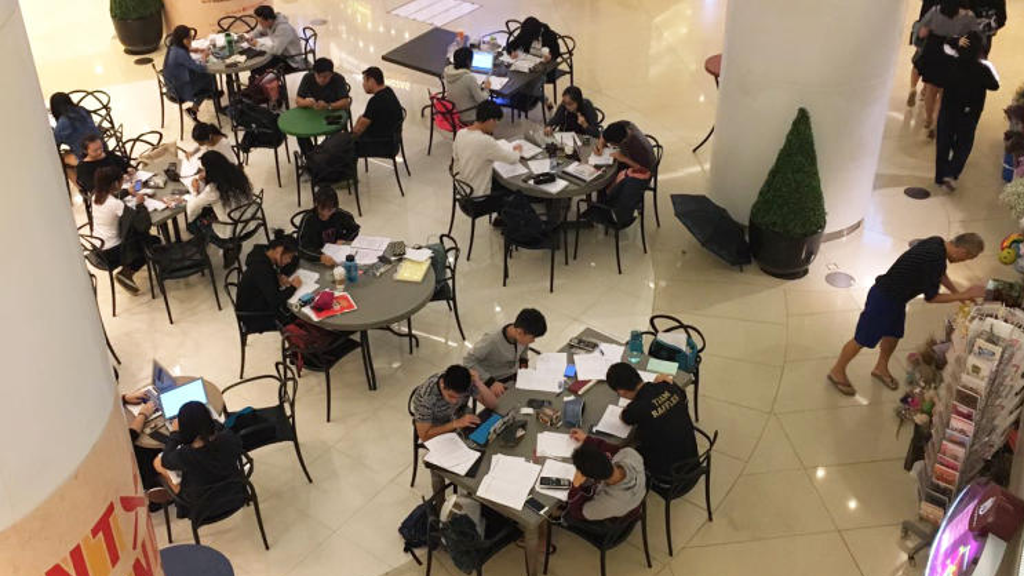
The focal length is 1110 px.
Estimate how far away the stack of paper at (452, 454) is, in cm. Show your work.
Edges: (426, 441), (468, 473)
Actual span ≈ 30.0 cm
Span in pixels = √((468 − 426)² + (473 − 441)²) = 53 px
Depth = focal length × actual span / span in pixels = 1110 × 30.0 / 53 = 628.3 cm
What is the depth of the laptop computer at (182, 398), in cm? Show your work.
Edges: (160, 409), (206, 390)
Actual span ≈ 30.6 cm
Span in pixels = √((206 − 160)² + (409 − 390)²) = 50 px
Depth = focal length × actual span / span in pixels = 1110 × 30.6 / 50 = 679.3 cm
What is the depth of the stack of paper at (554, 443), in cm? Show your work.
Edges: (535, 442), (577, 445)
Actual span ≈ 24.0 cm
Span in pixels = √((577 − 535)² + (445 − 442)²) = 42 px
Depth = focal length × actual span / span in pixels = 1110 × 24.0 / 42 = 634.3 cm
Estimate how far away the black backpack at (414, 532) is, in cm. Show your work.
Edges: (417, 505), (415, 558)
Actual span ≈ 32.0 cm
Span in pixels = √((417 − 415)² + (558 − 505)²) = 53 px
Depth = focal length × actual span / span in pixels = 1110 × 32.0 / 53 = 670.2 cm
